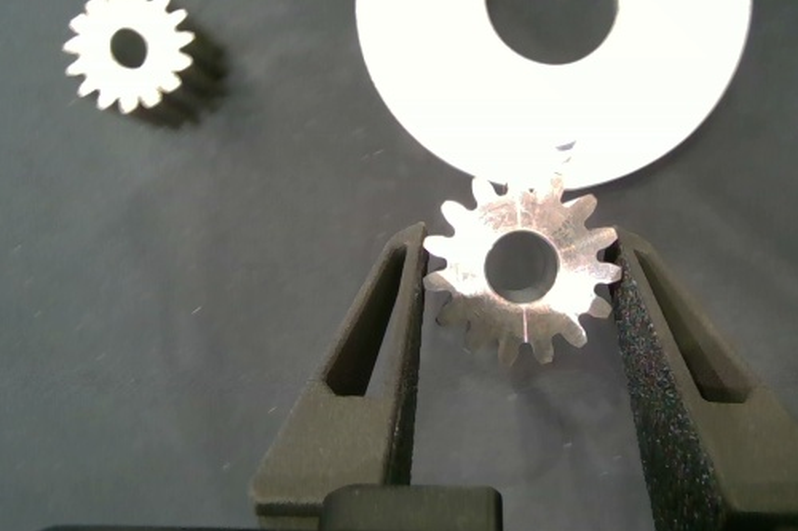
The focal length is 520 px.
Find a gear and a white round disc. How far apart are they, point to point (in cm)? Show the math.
Gear: at (516, 314), depth ≈ 10.7 cm
White round disc: at (492, 107), depth ≈ 18.7 cm
Difference across the image ≈ 6.6 cm
Depth difference = 18.7 - 10.7 = 8.0 cm
Distance = √(difference across the image² + depth difference²) = √(6.6² + 8.0²) = 10.4 cm
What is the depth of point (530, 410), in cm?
19.3
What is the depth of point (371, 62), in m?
0.188
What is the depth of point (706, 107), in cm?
18.3
